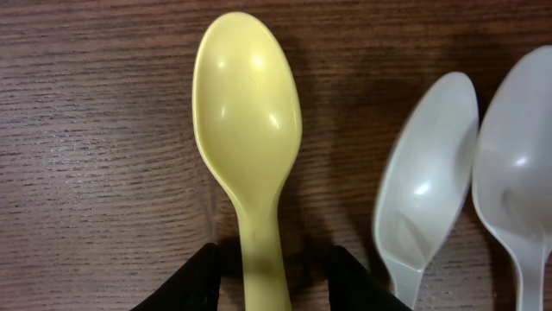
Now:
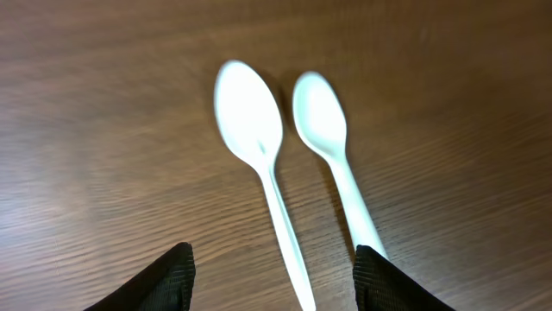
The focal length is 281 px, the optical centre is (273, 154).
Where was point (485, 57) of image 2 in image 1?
out of view
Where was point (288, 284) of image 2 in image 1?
out of view
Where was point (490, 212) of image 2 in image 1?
out of view
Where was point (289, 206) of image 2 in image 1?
out of view
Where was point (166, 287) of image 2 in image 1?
on the gripper
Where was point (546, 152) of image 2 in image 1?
out of view
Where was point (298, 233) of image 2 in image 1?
out of view
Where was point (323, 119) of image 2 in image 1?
out of view
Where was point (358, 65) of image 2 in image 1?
out of view
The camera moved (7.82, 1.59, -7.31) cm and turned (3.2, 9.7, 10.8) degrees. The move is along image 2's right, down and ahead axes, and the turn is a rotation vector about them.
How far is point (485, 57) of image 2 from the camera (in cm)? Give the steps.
Match in image 1: out of view, so can't triangulate
Estimated depth ≈ 21.9 cm
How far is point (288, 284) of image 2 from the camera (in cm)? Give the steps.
Match in image 1: out of view, so can't triangulate
Estimated depth ≈ 18.8 cm
